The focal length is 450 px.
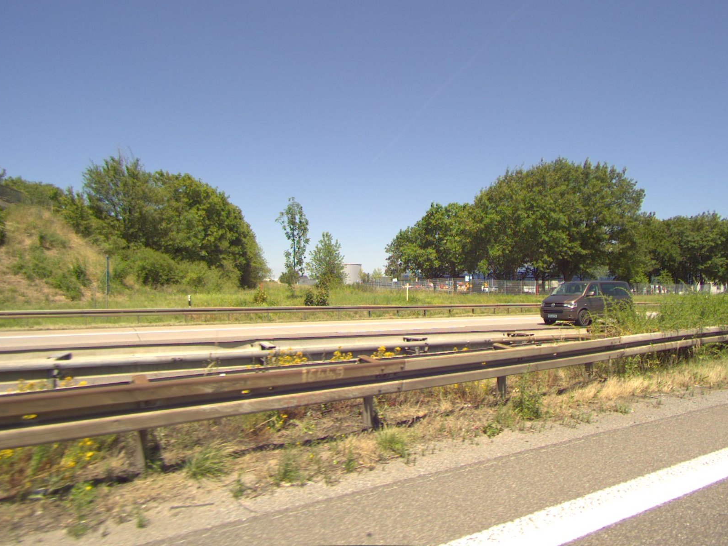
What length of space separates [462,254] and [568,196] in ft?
47.7

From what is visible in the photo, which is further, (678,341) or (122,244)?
(122,244)

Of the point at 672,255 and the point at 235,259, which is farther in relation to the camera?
the point at 672,255

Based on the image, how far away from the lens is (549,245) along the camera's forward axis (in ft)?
175

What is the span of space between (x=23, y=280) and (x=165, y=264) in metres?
10.9

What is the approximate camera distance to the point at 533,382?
4.99 meters

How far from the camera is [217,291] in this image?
3225cm

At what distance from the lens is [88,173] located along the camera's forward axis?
35.7m

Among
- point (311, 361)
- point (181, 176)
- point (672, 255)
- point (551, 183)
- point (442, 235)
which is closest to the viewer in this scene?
point (311, 361)

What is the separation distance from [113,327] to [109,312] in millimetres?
2329

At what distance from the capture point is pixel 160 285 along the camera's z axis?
33.3 meters

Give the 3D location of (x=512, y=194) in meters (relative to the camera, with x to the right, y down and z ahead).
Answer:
(17.37, -8.84, 52.47)

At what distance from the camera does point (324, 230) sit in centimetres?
5306

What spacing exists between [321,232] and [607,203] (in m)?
35.8

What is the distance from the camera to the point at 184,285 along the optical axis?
113ft

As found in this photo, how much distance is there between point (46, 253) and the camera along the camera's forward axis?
2623cm

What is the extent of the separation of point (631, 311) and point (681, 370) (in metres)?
1.15

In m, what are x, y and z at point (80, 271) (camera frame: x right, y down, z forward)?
(-16.46, -0.06, 26.22)

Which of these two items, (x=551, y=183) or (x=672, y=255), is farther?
(x=672, y=255)

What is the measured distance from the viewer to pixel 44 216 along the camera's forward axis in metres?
29.8

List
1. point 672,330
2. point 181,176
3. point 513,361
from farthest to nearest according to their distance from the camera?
point 181,176, point 672,330, point 513,361

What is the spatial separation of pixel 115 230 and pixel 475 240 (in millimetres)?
43114

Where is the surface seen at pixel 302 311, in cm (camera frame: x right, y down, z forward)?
(-374, 225, 2746)
